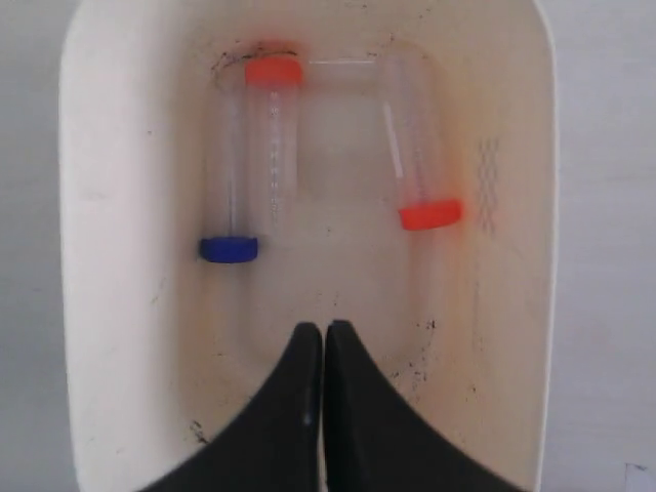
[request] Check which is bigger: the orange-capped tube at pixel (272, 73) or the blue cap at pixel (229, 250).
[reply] the orange-capped tube
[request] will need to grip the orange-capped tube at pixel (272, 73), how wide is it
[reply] approximately 3.2 cm
